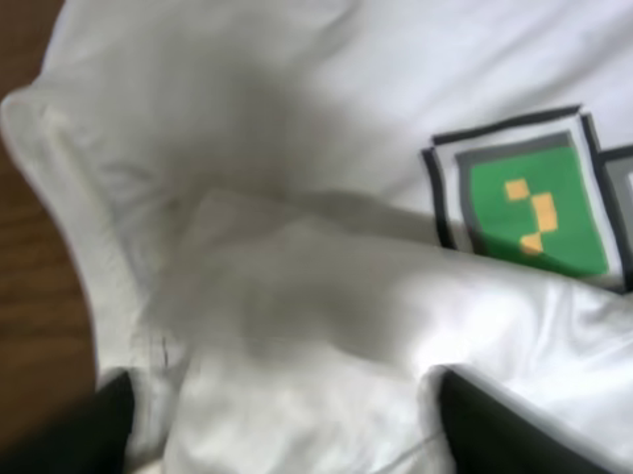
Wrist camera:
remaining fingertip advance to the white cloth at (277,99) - 0.14 meters
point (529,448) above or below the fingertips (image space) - Below
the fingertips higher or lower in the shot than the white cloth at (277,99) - Lower
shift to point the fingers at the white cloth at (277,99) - Left by 0.00 meters / up by 0.04 meters
